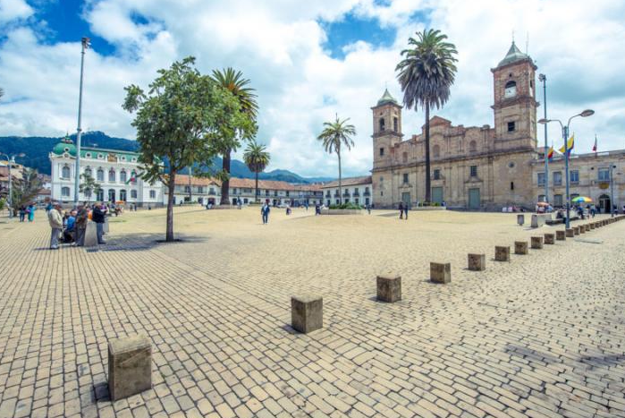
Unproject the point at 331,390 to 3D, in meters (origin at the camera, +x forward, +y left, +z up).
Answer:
(3.02, -0.18, -1.79)

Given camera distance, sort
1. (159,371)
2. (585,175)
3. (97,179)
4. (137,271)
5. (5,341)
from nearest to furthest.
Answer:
(159,371)
(5,341)
(137,271)
(585,175)
(97,179)

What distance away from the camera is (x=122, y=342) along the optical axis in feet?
10.0

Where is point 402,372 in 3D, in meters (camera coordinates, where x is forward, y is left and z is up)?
(3.34, -0.98, -1.78)

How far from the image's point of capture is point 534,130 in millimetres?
49796

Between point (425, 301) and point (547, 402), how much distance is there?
2867mm

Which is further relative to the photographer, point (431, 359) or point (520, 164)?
point (520, 164)

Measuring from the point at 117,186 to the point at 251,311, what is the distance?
78712mm

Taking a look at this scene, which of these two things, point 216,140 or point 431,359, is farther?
point 216,140

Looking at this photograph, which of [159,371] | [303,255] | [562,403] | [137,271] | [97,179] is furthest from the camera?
[97,179]

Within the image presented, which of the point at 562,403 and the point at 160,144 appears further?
the point at 160,144

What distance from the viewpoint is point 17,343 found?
3954mm

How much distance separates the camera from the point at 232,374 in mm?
3295

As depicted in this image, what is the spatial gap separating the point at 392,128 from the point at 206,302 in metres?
64.3

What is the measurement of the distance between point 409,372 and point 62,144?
9183 centimetres

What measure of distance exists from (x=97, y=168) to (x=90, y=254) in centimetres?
7055

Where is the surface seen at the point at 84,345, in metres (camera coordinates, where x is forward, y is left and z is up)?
(3.92, 2.96, -1.77)

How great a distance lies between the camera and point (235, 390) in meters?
3.01

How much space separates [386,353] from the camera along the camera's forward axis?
12.4 ft

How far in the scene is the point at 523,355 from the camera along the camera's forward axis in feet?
12.1

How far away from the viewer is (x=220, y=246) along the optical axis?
489 inches

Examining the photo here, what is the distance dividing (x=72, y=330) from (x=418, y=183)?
61025 mm

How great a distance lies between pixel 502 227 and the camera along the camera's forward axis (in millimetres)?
22305
